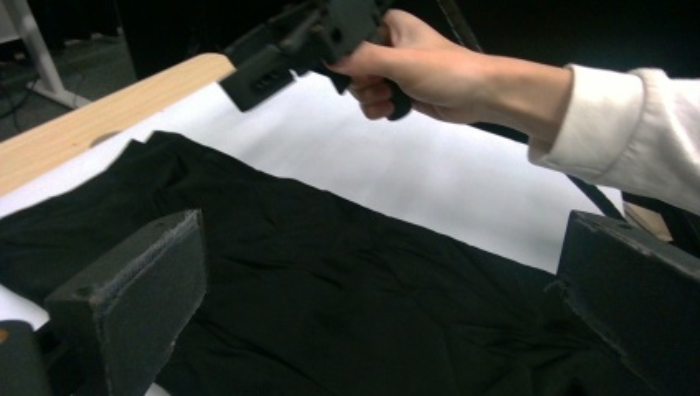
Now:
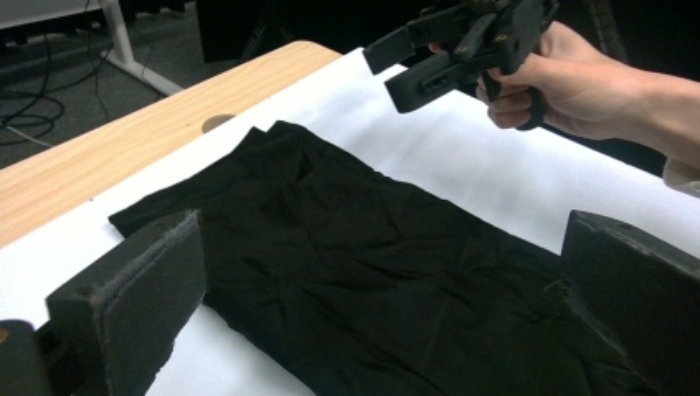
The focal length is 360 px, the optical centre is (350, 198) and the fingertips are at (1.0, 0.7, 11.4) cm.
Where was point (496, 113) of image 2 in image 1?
[363, 105]
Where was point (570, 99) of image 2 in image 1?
[418, 86]
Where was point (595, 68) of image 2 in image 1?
[435, 54]
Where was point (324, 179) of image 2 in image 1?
[198, 182]
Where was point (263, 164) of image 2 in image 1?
[138, 174]
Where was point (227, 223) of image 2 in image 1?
[94, 234]
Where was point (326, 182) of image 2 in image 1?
[199, 185]
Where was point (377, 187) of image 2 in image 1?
[254, 185]
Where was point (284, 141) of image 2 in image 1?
[160, 149]
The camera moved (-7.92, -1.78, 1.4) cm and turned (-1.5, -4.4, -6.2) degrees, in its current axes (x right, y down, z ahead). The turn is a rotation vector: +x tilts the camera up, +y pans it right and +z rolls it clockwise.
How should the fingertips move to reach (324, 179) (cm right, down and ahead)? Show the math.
Match in image 1: (198, 182)
Lens distortion: small
Corrected for the turn = (198, 182) rotated by (1.5, 4.4, 6.2) degrees = (232, 159)
Shift in x = 232 - 324 = -92 px
Pixels from centre = 232 - 350 = -118 px
Depth = (focal length · move right - pixels from centre · move ahead) / shift = (360 · (-7.92) - (-118) · 1.4) / (-92) = (-2851.2 - (-165.2)) / (-92) = -2686 / (-92) = 29.2 cm
Right of the camera = (x - centre x) · depth / focal length = (324 - 350) · 29.2 / 360 = -2.1 cm
Down from the camera = (y - centre y) · depth / focal length = (179 - 198) · 29.2 / 360 = -1.5 cm
From the fingertips = (right, down, depth) - fingertips = (-2.1, -1.5, 29.2) - (1.0, 0.7, 11.4) = (-3.1, -2.2, 17.8) cm
Between the fingers? no
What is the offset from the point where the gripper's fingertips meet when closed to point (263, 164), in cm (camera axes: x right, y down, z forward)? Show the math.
Match in image 1: (138, 174)
Lens distortion: small
Corrected for the turn = (138, 174) rotated by (1.5, 4.4, 6.2) degrees = (177, 145)
Shift in x = 177 - 263 = -86 px
Pixels from centre = 177 - 350 = -173 px
Depth = (focal length · move right - pixels from centre · move ahead) / shift = (360 · (-7.92) - (-173) · 1.4) / (-86) = (-2851.2 - (-242.2)) / (-86) = -2609 / (-86) = 30.3 cm
Right of the camera = (x - centre x) · depth / focal length = (263 - 350) · 30.3 / 360 = -7.3 cm
Down from the camera = (y - centre y) · depth / focal length = (164 - 198) · 30.3 / 360 = -2.9 cm
From the fingertips = (right, down, depth) - fingertips = (-7.3, -2.9, 30.3) - (1.0, 0.7, 11.4) = (-8.3, -3.6, 18.9) cm
Between the fingers? no
